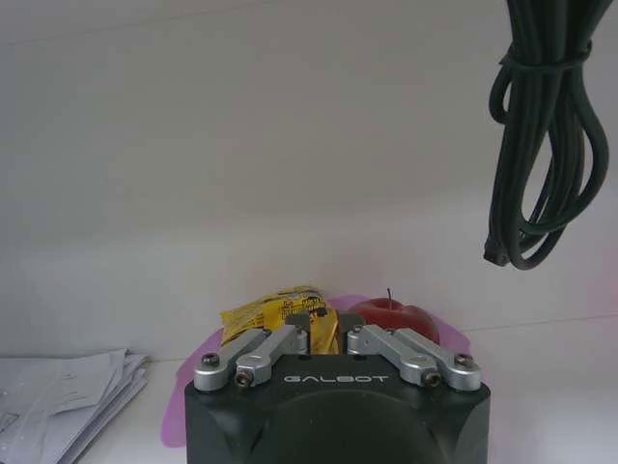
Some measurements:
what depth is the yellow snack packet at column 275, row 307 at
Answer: 30.6 centimeters.
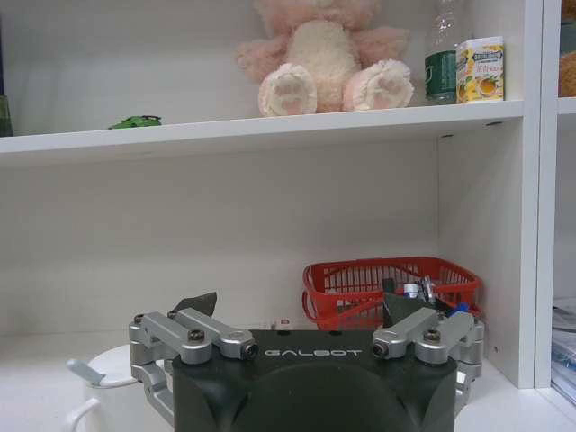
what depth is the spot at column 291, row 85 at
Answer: 40.6 centimeters.
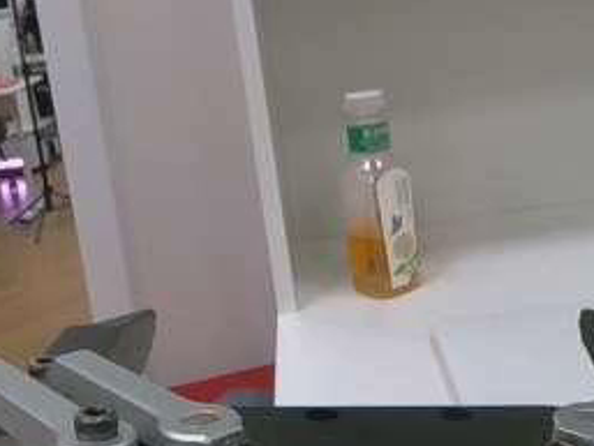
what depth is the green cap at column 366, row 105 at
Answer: 87.1 centimeters.
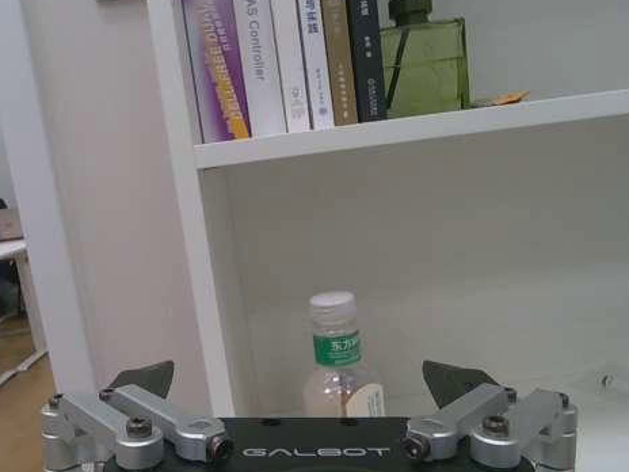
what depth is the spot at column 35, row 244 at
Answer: 63.7 centimeters.
